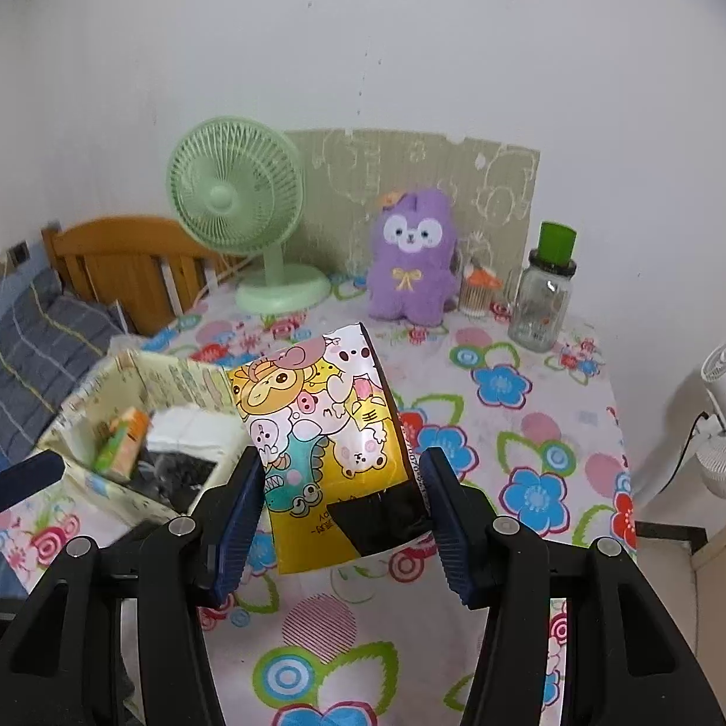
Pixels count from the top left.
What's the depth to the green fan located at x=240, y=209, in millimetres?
roughly 442 millimetres

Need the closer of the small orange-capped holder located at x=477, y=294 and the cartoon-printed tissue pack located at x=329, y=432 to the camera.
the cartoon-printed tissue pack

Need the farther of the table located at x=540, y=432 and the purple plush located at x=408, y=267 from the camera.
the purple plush

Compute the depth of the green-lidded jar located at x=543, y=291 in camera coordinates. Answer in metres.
roughly 0.439 metres

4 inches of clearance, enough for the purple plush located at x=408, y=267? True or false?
false

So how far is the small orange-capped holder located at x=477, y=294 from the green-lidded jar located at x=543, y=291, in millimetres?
roughly 122 millimetres

